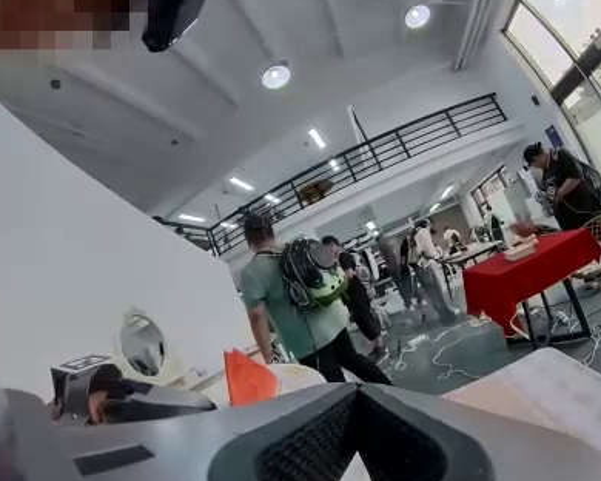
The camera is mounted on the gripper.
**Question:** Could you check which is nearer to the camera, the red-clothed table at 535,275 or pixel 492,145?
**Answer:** The red-clothed table at 535,275

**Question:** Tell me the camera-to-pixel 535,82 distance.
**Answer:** Approx. 7.9 feet

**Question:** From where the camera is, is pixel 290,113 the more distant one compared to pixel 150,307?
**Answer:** Yes

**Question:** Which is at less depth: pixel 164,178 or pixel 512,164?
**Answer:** Pixel 512,164

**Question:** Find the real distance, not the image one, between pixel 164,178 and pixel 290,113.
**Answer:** Approx. 13.5 feet

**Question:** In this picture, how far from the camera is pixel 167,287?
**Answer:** Approx. 8.2 feet

